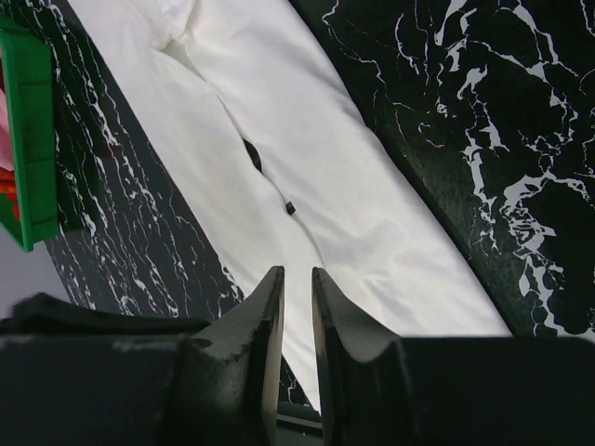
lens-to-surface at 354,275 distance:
329 mm
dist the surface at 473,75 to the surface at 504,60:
18 mm
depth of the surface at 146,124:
426 mm
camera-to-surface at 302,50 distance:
286 mm
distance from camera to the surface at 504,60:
217 mm
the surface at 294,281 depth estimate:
370 mm
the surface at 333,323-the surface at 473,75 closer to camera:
the surface at 333,323
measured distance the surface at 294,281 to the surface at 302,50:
212 mm
